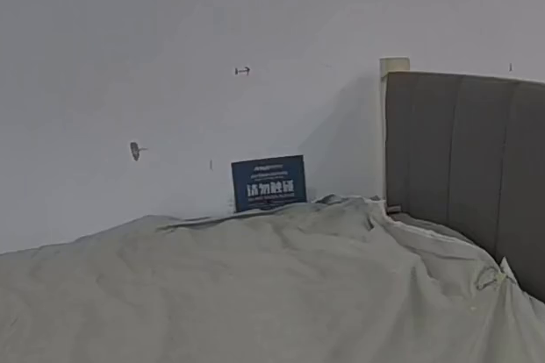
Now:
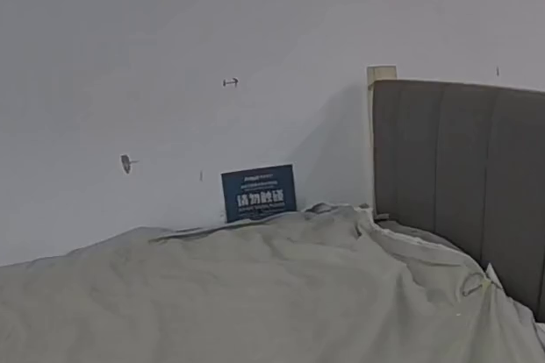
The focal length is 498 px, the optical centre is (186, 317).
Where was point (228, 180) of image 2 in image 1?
[238, 169]
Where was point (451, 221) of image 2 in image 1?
[465, 214]
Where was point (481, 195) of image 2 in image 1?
[496, 188]
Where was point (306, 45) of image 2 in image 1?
[319, 35]
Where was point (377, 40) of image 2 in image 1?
[389, 33]
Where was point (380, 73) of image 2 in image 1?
[394, 64]
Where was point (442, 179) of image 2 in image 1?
[456, 172]
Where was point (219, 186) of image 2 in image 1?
[229, 175]
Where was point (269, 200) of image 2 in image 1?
[280, 190]
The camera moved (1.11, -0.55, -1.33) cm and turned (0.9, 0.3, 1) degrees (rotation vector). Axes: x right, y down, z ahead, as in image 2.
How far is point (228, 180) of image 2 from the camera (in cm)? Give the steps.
In image 1: (238, 169)
Lens distortion: small
With the camera's turn undone = (238, 169) rotated by (-0.9, -0.3, -1) degrees = (233, 177)
Shift in x = 233 - 228 = 5 px, too small to triangulate
Depth ~ 118.8 cm
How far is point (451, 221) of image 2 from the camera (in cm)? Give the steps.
In image 1: (465, 214)
Lens distortion: too large to triangulate
Depth ~ 75.2 cm
